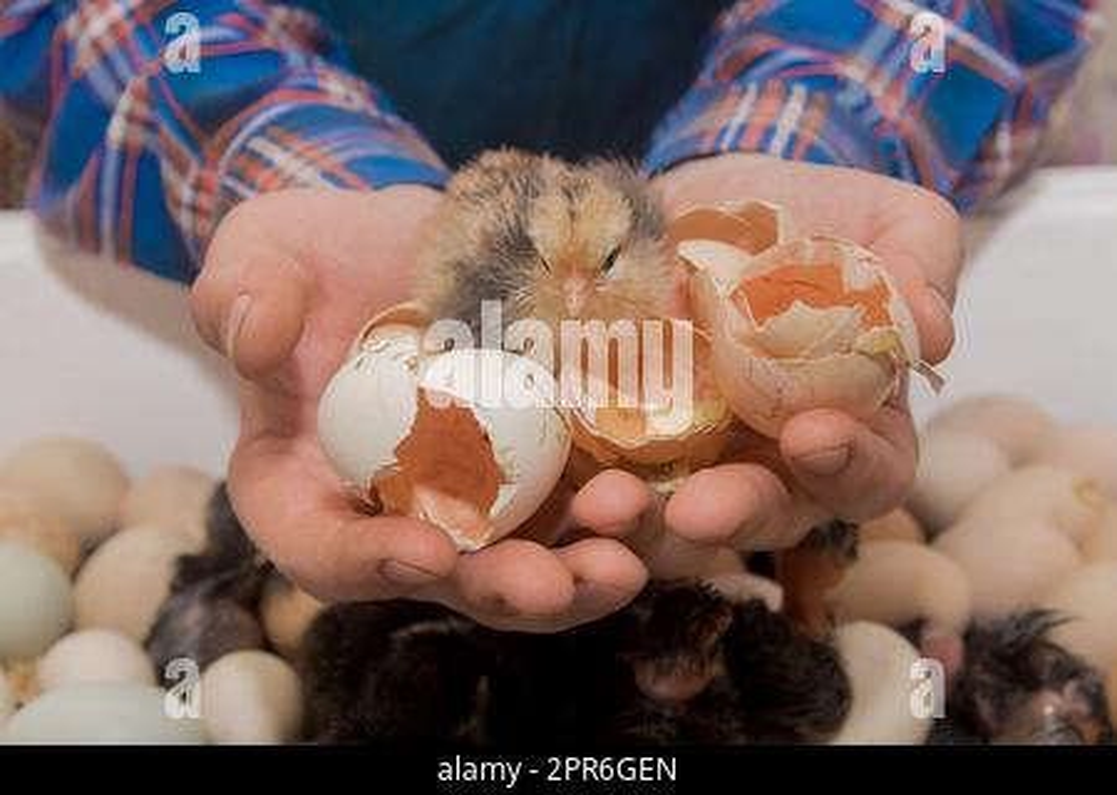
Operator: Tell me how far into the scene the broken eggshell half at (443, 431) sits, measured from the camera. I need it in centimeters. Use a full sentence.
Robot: Seen from the camera, the broken eggshell half at (443, 431) lies at a depth of 44.6 cm.
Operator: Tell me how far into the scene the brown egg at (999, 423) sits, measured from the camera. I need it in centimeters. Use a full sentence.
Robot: Seen from the camera, the brown egg at (999, 423) lies at a depth of 64.1 cm.
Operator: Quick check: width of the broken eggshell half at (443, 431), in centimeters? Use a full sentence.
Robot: The physical width of the broken eggshell half at (443, 431) comes out to 4.7 cm.
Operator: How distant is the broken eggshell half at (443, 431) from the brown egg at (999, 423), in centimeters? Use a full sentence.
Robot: The broken eggshell half at (443, 431) lies at a distance from the brown egg at (999, 423) of about 24.2 cm.
